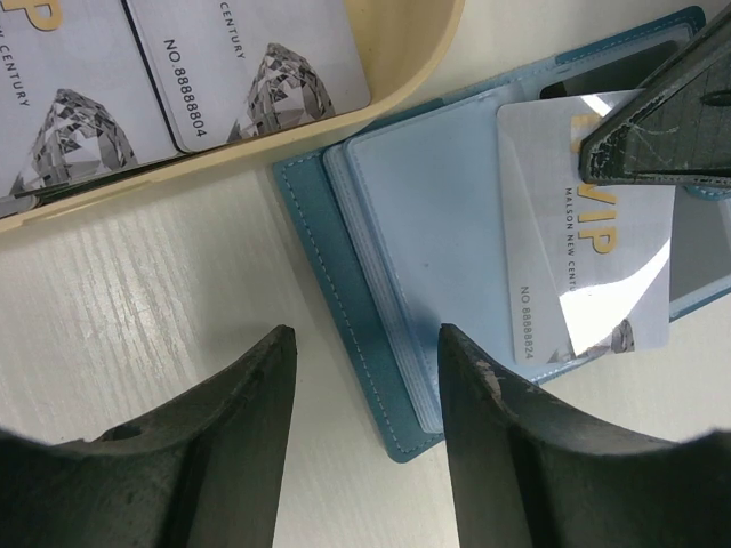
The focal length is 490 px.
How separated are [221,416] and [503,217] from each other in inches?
4.14

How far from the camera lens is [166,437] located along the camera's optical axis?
71 millimetres

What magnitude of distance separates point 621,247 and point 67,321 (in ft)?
0.554

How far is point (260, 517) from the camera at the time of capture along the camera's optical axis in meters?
0.099

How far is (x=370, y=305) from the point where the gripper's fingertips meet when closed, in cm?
1.0

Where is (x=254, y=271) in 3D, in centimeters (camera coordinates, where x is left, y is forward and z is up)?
(3.3, 14.7, 0.1)

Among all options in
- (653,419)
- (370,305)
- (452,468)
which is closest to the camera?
(452,468)

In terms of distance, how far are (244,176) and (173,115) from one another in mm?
25

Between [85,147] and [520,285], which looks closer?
[85,147]

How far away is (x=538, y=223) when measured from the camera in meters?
0.156

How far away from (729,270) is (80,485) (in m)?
0.209

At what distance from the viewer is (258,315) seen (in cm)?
14.9

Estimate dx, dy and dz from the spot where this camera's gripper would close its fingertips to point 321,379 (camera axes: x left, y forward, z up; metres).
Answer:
(0.014, 0.006, -0.014)

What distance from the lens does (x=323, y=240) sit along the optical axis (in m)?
0.146

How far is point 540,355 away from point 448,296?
3.9 centimetres

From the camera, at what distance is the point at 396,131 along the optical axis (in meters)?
0.142

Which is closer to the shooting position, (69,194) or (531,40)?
(69,194)

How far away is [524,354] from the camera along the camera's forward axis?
0.158 meters

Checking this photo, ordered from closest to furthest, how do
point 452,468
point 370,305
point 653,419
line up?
point 452,468
point 370,305
point 653,419

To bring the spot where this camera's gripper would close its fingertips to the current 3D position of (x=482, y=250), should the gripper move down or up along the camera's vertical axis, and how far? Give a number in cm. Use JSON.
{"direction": "up", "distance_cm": 2.6}

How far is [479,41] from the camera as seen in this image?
0.513ft

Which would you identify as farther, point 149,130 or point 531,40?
point 531,40

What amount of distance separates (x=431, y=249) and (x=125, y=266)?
0.288 ft

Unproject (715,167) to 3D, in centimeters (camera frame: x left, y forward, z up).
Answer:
(-9.8, 13.6, 3.0)

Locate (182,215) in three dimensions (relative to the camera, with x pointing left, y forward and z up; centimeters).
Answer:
(5.2, 14.1, 1.7)

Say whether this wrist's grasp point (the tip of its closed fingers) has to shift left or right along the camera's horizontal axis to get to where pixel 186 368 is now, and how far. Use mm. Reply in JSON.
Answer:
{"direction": "left", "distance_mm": 53}

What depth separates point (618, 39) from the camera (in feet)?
0.531
